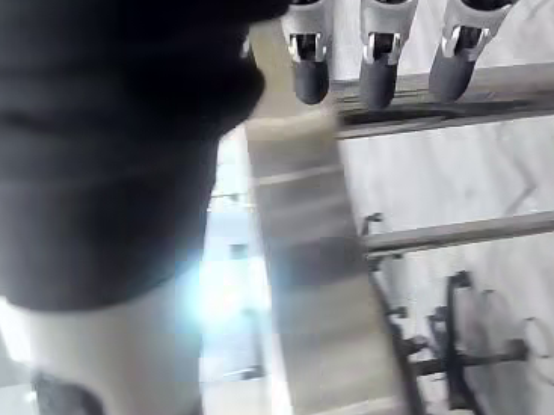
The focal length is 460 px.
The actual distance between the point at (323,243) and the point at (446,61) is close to sixty-six millimetres.
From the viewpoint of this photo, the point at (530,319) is one thousand fifty-seven millimetres away.
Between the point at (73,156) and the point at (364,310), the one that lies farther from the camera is the point at (364,310).
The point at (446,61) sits one hundred thirty-three millimetres from the camera.
